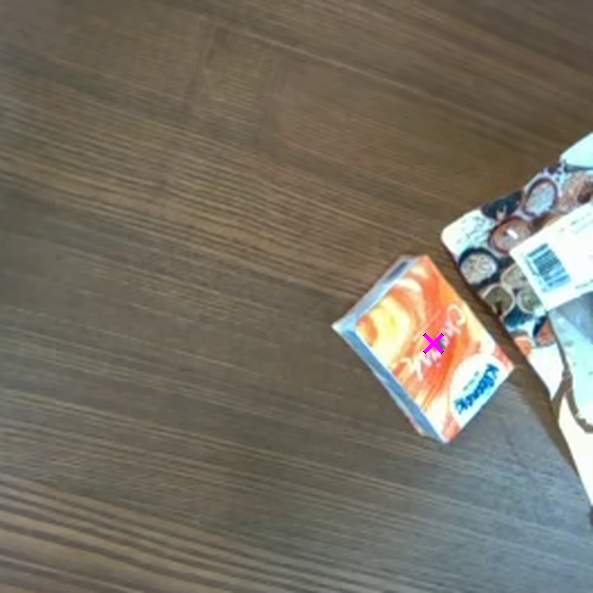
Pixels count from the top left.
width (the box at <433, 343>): 74 mm
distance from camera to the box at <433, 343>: 327 mm
